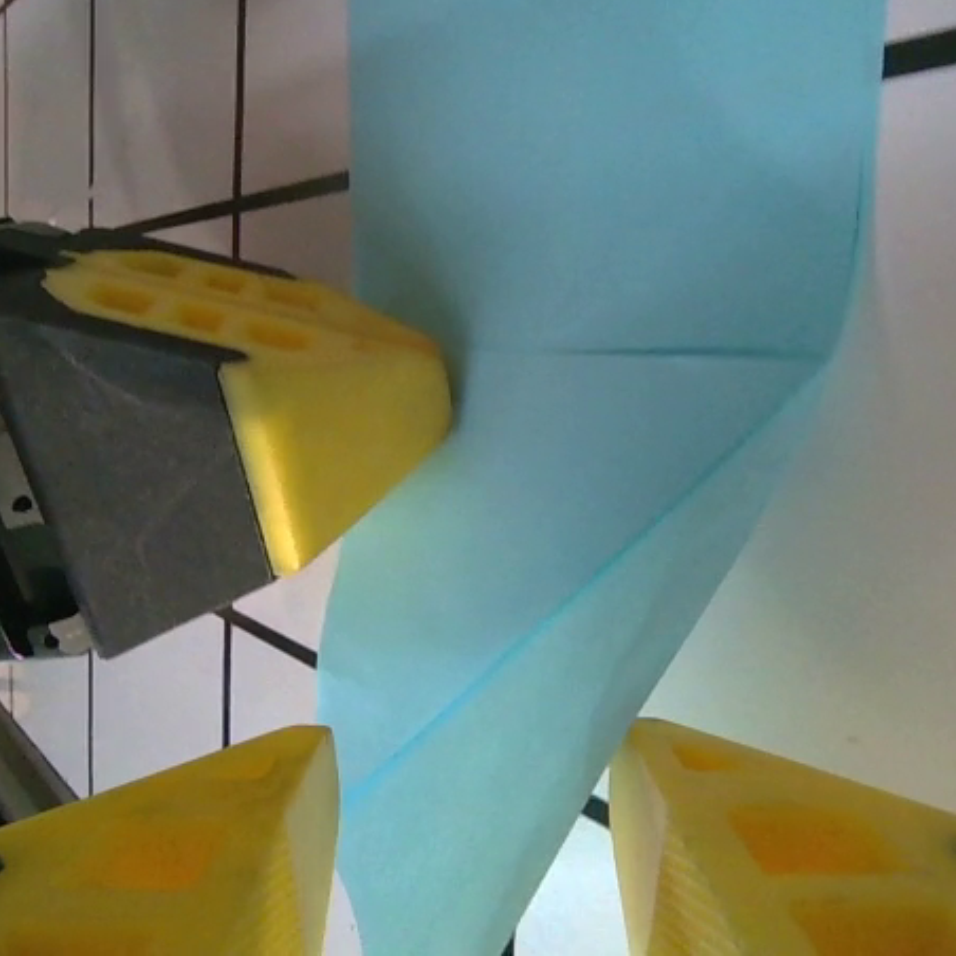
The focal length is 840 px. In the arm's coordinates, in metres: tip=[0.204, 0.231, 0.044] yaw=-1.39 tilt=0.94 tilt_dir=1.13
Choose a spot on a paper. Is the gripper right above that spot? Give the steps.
Paper: at (614, 140)
Where the gripper would land: (655, 705)
Offset right in the image ≈ -0.002 m
Offset up in the image ≈ 0.079 m
Image right, in the arm's axes = (cos(yaw), sin(yaw)) = (cos(-1.39), sin(-1.39)) = (0.180, -0.984)
Image up, in the arm's axes = (-sin(yaw), cos(yaw)) = (0.984, 0.180)
Move = offset right · image right + offset up · image up = -0.002 · (0.180, -0.984) + 0.079 · (0.984, 0.180) = (0.077, 0.016) m
Goal = tip + move = (0.204, 0.231) + (0.077, 0.016) = (0.281, 0.247) m
Distance to move = √(0.077² + 0.016²) = 0.079 m
Lined up (within 0.02 m)? 0.079 ≥ 0.02, so no
